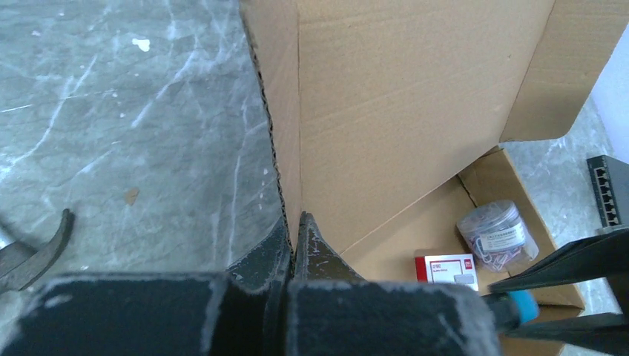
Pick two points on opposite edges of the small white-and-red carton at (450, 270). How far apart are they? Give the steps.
Actual size ≈ 5.6 cm
Edges: (416, 268), (476, 272)
Apparent size = √((476 − 416)² + (272 − 268)²) = 60 px
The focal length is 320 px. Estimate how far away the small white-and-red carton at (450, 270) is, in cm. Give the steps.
Distance = focal length × actual size / apparent size = 320 × 5.6 / 60 = 29.9 cm
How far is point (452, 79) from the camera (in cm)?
20.3
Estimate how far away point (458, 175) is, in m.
0.367
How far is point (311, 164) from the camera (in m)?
0.157
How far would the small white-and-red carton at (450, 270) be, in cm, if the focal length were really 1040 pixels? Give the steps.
Distance = focal length × actual size / apparent size = 1040 × 5.6 / 60 = 97.1 cm
